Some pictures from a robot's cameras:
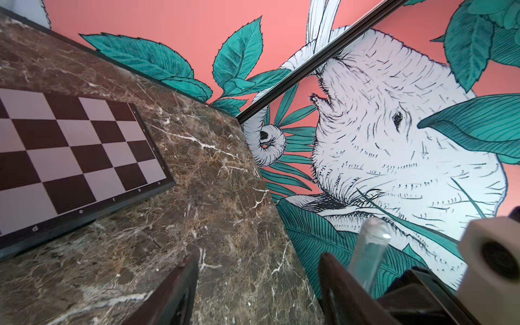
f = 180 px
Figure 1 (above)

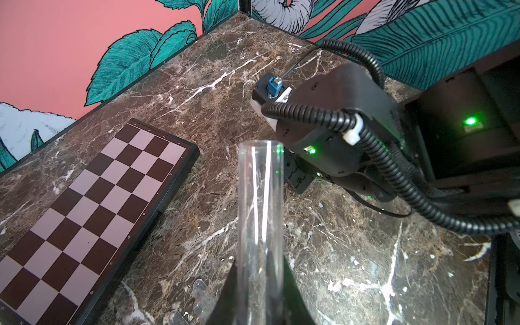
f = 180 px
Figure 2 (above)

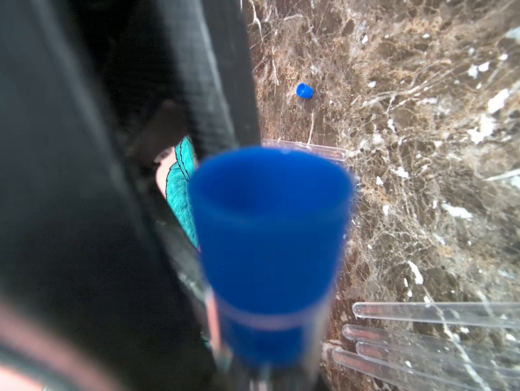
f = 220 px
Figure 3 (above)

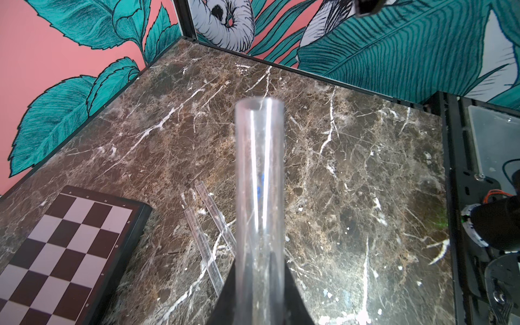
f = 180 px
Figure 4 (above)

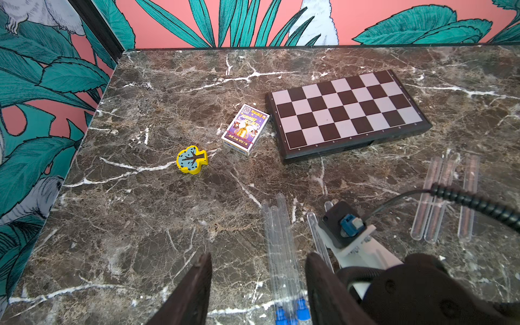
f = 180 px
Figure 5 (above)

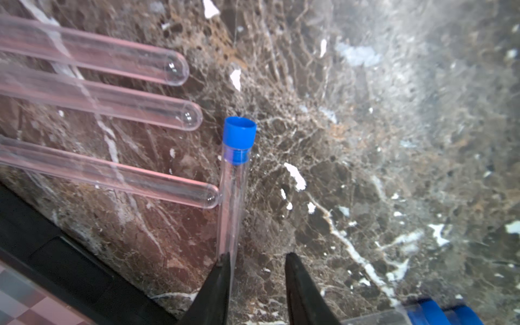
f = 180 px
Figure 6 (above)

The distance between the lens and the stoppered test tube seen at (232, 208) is 117mm.
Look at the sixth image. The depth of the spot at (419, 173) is 96mm.
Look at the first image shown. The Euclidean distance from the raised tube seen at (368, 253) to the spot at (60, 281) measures 257mm.
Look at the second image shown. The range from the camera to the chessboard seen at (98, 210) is 264mm.
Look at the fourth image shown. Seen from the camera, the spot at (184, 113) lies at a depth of 416mm.
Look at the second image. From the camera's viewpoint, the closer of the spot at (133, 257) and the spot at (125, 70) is the spot at (133, 257).
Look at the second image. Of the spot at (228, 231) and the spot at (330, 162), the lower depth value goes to the spot at (330, 162).
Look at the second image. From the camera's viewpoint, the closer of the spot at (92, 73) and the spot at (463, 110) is the spot at (463, 110).
